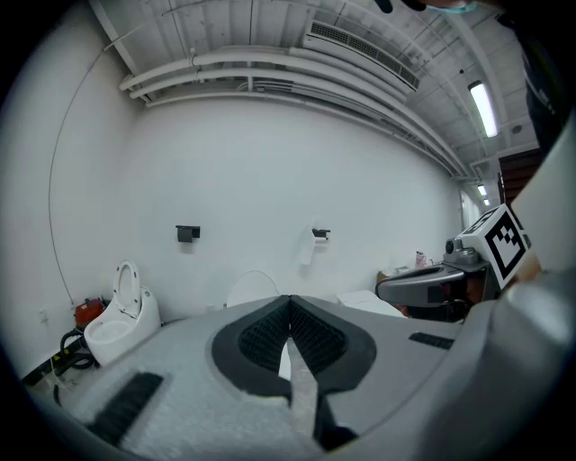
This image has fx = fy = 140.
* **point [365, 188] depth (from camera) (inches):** 54.3
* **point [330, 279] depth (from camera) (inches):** 50.4
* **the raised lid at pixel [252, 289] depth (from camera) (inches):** 32.0
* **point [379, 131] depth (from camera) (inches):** 58.5
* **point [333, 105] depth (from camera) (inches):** 51.1
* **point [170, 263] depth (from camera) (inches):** 38.6
